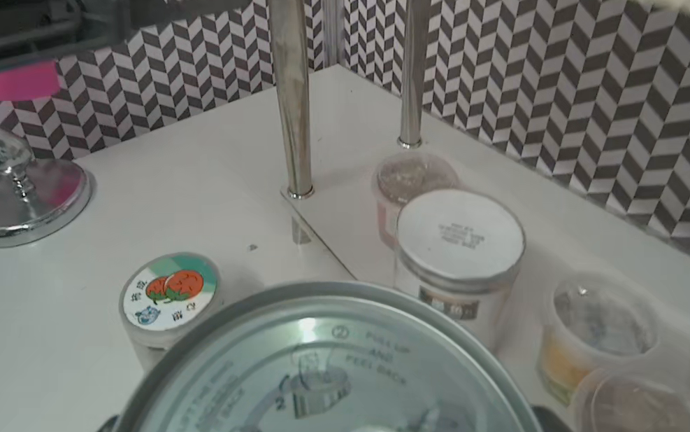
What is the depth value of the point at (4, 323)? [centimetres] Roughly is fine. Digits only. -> 45
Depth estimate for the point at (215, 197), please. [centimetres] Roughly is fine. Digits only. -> 60
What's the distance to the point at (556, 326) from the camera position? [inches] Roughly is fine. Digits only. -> 13
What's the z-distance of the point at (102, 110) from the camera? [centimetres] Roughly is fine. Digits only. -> 67
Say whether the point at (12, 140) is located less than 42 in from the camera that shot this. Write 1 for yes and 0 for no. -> 1
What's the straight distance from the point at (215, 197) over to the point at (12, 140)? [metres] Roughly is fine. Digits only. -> 0.26
